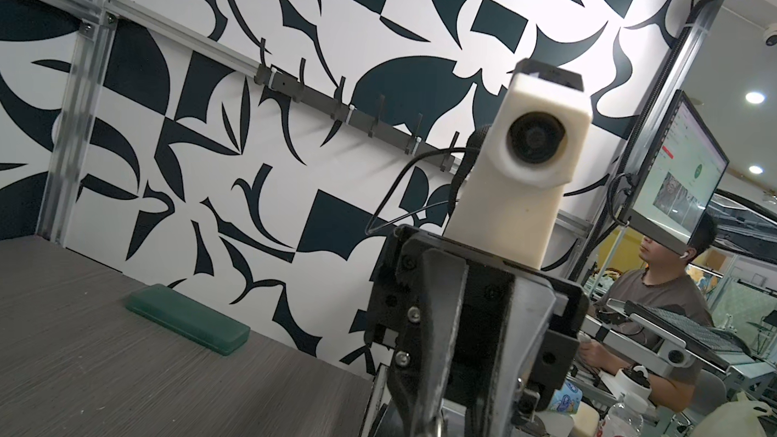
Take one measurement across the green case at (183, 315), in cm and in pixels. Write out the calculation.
True size ≈ 20.4 cm
Edges: (134, 292), (243, 344)
Size in pixels = sqrt((243 - 134)^2 + (344 - 292)^2) = 121 px
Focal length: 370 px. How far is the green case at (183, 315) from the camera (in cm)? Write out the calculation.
Distance = focal length * true size / size in pixels = 370 * 20.4 / 121 = 62.4 cm
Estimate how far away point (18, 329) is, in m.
0.51
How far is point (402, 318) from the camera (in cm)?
18.8
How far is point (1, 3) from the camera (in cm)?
55.5
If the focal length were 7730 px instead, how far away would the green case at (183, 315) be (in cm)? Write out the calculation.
Distance = focal length * true size / size in pixels = 7730 * 20.4 / 121 = 1303.2 cm
